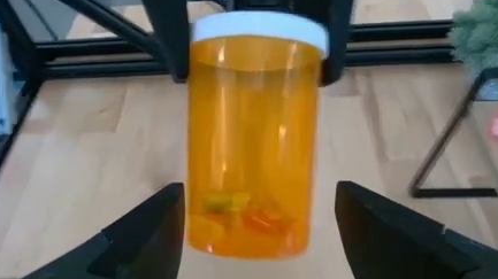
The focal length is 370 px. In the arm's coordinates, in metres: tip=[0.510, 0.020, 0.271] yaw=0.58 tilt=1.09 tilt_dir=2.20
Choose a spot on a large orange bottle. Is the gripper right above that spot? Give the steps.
Large orange bottle: at (258, 49)
Going straight down, the gripper lands at: (269, 197)
Error right in the picture ≈ 0.000 m
Error up in the picture ≈ 0.025 m
Picture right, in the arm's axes = (cos(yaw), sin(yaw)) = (cos(0.58), sin(0.58)) = (0.836, 0.548)
Picture up, in the arm's axes = (-sin(yaw), cos(yaw)) = (-0.548, 0.836)
Move = error right × picture right + error up × picture up = 0.000 × (0.836, 0.548) + 0.025 × (-0.548, 0.836) = (-0.014, 0.021) m
Target = tip + move = (0.510, 0.020) + (-0.014, 0.021) = (0.496, 0.041) m
Distance to move = √((-0.014)² + 0.021²) = 0.025 m
Lined up (within 0.02 m)? 0.025 ≥ 0.02, so no
